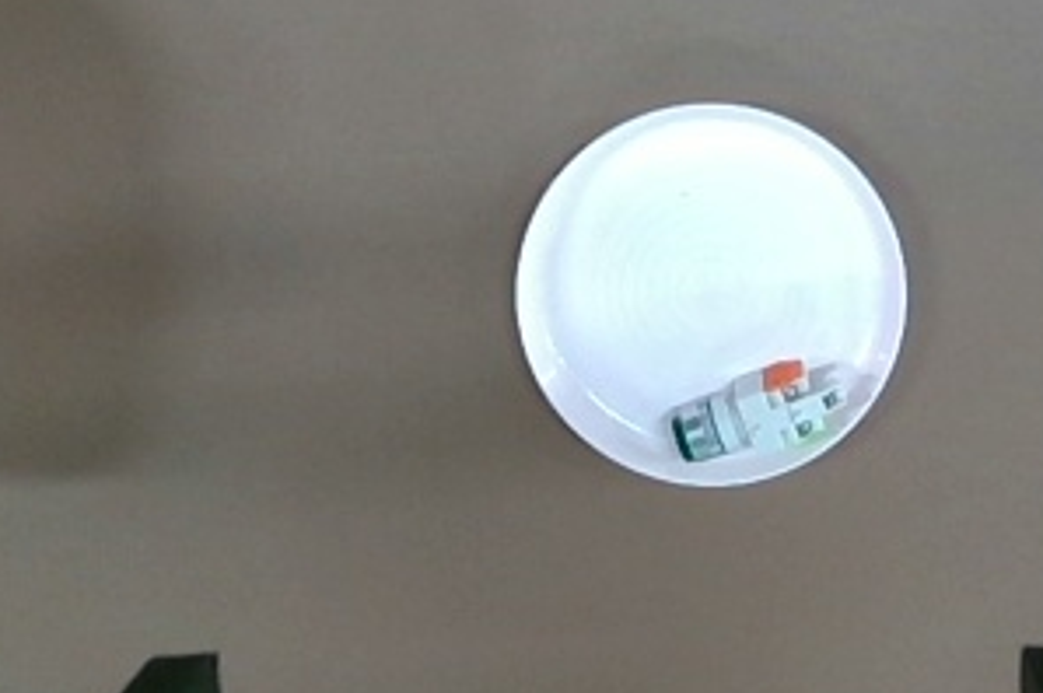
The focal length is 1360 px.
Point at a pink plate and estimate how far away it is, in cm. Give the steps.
Location: (687, 246)
Edge pixels: (516, 297), (908, 297)
Span in pixels = 908 - 516 = 392 px
Actual span ≈ 18.6 cm
Depth = focal length × actual span / span in pixels = 1360 × 18.6 / 392 = 64.5 cm
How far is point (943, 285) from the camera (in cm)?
65.6
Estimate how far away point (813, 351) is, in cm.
65.7
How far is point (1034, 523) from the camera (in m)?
0.670
